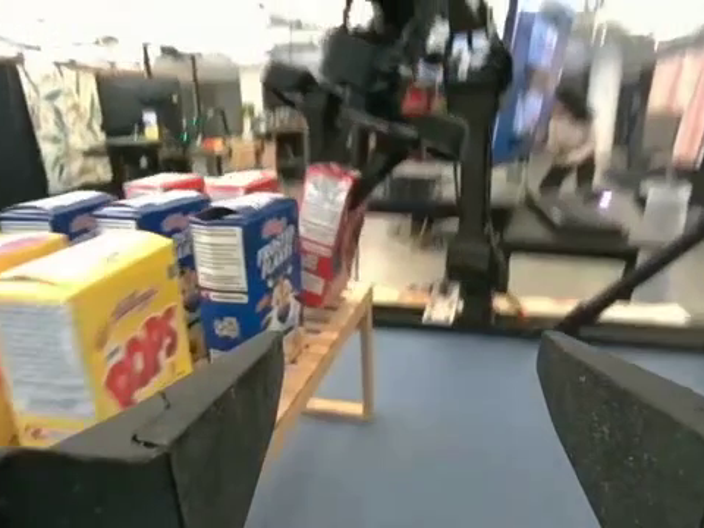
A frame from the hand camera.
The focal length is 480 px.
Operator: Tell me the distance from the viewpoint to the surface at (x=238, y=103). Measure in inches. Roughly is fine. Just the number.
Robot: 197
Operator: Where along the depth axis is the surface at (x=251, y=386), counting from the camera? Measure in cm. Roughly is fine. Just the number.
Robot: 8
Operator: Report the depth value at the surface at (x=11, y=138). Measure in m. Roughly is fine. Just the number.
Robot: 4.69
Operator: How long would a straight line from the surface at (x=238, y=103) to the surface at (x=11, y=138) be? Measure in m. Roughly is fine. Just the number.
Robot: 2.19
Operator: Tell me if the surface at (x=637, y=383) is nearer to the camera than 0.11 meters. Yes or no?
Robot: Yes.
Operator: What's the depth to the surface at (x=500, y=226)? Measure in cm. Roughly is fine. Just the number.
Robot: 117
